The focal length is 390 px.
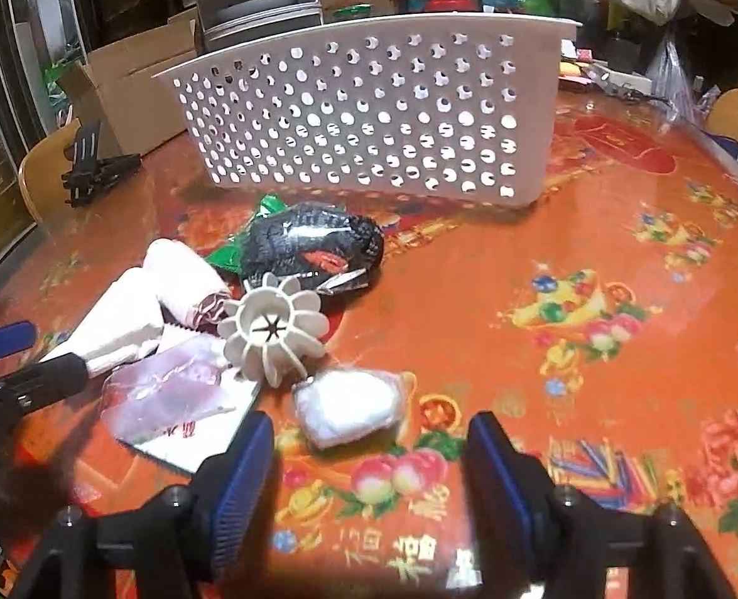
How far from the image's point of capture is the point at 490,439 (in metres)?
0.10

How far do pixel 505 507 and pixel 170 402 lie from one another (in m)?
0.13

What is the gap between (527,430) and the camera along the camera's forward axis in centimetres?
13.0

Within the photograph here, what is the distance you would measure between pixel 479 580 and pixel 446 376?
0.272 ft

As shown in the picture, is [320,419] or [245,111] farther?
[245,111]

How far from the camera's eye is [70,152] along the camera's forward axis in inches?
22.65

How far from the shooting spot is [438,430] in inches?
5.41

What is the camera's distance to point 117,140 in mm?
465

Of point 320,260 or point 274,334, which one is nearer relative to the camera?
point 274,334

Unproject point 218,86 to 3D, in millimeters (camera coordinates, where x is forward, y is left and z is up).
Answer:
(230, 107, 152)

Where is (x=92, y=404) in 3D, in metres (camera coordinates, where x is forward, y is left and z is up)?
(0.163, 0.149, -0.054)

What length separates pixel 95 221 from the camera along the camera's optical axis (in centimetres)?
35.0

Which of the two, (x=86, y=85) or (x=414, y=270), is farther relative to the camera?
(x=86, y=85)

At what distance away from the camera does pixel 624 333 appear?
0.16 m

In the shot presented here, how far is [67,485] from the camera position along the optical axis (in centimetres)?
12.7

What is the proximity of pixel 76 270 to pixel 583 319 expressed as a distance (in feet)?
1.27

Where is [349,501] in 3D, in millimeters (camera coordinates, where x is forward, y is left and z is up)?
(122, 7, -70)

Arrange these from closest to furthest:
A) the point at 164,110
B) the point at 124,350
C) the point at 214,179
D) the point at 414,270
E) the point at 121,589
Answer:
the point at 121,589
the point at 124,350
the point at 414,270
the point at 214,179
the point at 164,110

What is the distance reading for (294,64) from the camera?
0.652ft

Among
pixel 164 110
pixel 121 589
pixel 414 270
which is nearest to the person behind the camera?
pixel 121 589

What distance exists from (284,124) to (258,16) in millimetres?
560

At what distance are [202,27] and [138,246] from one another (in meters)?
0.62

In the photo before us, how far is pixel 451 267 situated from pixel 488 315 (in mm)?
40
